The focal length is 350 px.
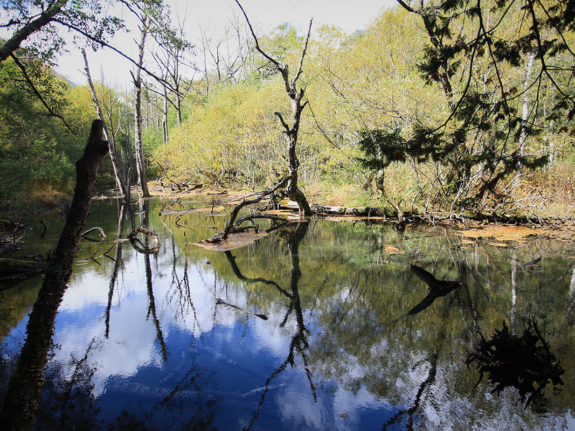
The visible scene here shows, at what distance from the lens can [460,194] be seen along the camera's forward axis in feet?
34.6

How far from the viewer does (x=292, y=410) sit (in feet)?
9.92

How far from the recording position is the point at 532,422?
270cm

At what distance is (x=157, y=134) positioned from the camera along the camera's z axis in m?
37.1

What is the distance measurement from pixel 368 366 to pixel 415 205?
8.91 meters

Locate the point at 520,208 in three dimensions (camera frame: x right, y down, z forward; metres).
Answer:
(6.99, -0.20, 10.46)

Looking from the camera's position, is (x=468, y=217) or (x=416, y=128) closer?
(x=416, y=128)

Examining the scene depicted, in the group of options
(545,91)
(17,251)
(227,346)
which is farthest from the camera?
(545,91)

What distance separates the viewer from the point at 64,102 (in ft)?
44.8

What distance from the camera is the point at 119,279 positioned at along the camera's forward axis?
6.52 meters

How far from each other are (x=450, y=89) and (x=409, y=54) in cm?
690

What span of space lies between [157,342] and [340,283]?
3.09 m

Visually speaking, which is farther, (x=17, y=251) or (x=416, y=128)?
(x=17, y=251)

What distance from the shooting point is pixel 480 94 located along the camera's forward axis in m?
4.79

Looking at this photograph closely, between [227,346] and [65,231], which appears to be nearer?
[65,231]

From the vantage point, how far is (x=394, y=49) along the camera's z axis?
15118 millimetres

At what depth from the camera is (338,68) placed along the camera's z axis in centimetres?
1454

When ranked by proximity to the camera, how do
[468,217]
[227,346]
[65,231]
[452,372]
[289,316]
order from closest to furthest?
[65,231] < [452,372] < [227,346] < [289,316] < [468,217]

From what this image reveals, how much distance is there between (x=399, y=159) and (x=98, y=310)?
189 inches

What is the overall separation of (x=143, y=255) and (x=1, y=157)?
3617 millimetres

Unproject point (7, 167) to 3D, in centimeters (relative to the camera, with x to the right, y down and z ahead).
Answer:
(-738, -126, 930)

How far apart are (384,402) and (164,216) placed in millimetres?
12402

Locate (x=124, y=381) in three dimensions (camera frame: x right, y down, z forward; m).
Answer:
(-1.59, 1.63, 3.45)
